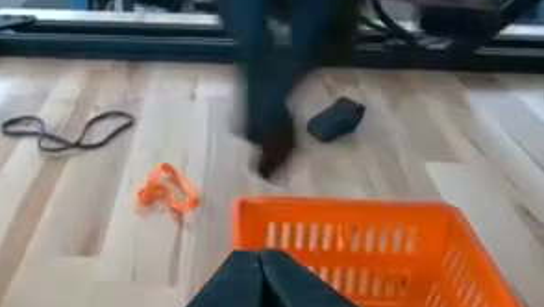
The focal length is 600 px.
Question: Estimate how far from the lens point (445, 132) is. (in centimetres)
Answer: approx. 52.3 centimetres

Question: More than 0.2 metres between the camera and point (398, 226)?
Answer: yes

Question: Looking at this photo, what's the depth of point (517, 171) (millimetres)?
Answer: approx. 471 millimetres

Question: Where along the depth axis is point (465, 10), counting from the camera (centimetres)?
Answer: approx. 28.7 centimetres

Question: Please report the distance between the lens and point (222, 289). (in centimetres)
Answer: approx. 8.5 centimetres

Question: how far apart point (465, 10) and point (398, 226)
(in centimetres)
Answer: approx. 10.7 centimetres

